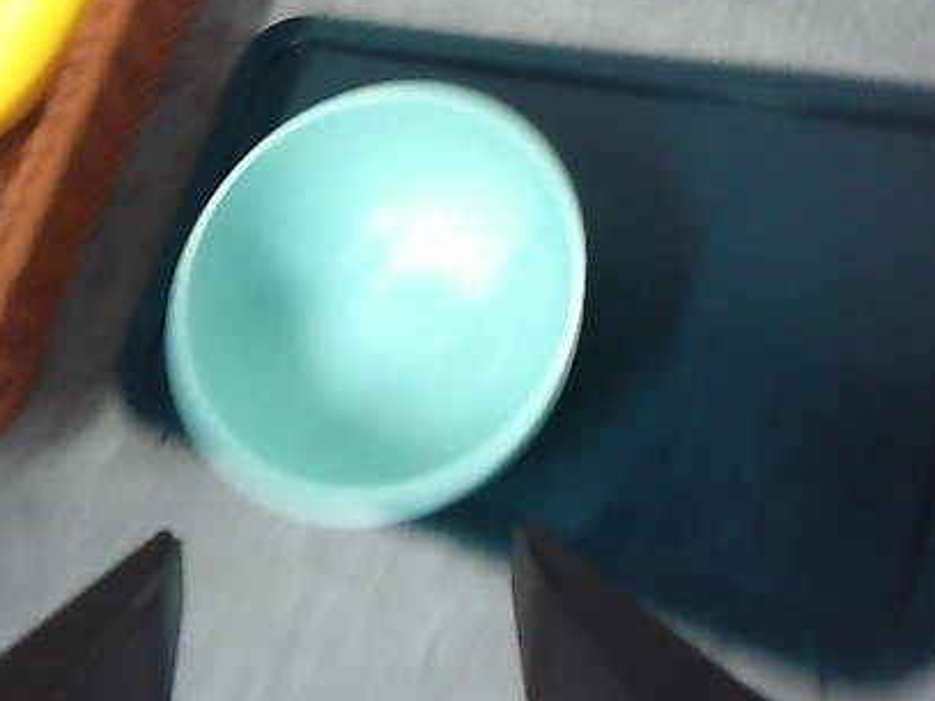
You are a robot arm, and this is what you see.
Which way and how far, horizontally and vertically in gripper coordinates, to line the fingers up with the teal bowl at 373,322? Right 1.0 cm / down 5.2 cm.
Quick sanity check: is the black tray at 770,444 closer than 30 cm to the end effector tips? Yes.
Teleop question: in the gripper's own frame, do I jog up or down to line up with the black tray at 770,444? Down.
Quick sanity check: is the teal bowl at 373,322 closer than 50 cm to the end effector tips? Yes.
